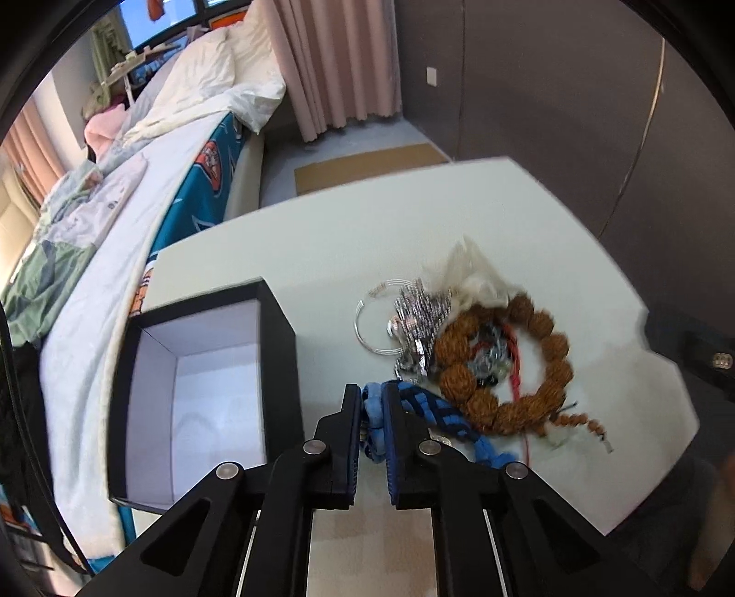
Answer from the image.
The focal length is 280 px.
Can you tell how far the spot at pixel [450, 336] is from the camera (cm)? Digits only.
14.3
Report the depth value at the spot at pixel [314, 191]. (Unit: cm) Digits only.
105.2
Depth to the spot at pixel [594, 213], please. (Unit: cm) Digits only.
47.7
